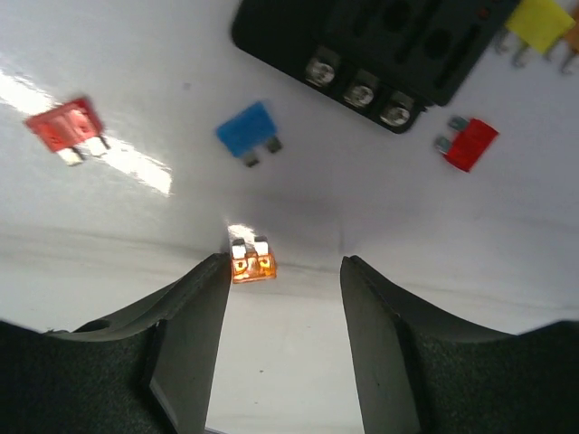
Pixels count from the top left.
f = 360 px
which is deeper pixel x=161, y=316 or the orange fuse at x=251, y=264 The farther one is the orange fuse at x=251, y=264.
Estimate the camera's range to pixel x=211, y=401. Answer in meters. Its depth is about 0.201 meters.
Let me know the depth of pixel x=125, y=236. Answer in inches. Estimated at 5.5 inches.
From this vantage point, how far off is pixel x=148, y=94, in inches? Roughly 4.5 inches.
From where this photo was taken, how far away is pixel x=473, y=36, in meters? 0.100 meters, roughly.
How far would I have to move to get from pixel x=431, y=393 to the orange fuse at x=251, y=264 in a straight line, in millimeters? About 99 millimeters apart.
